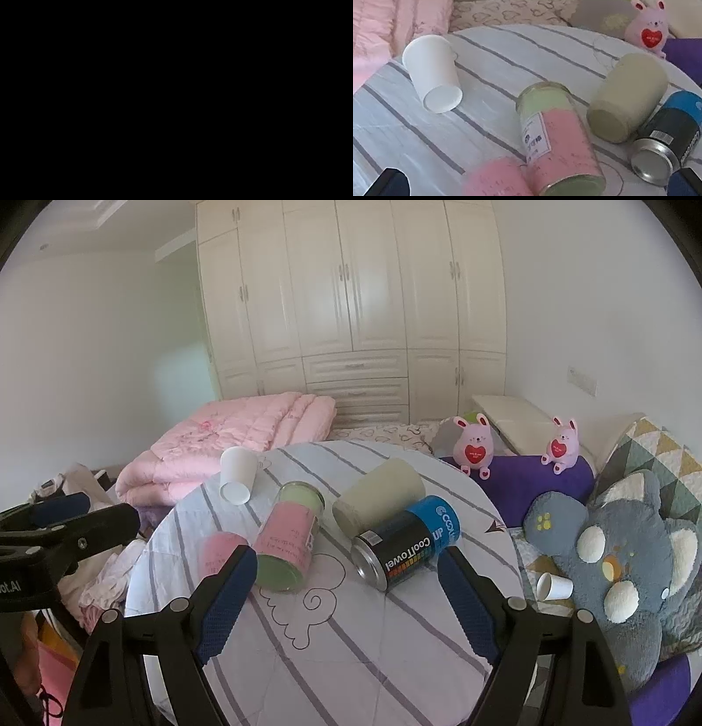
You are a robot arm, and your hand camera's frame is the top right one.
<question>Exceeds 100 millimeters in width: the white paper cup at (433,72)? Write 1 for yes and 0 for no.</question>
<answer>0</answer>
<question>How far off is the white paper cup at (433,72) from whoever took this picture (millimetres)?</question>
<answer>368 millimeters.</answer>
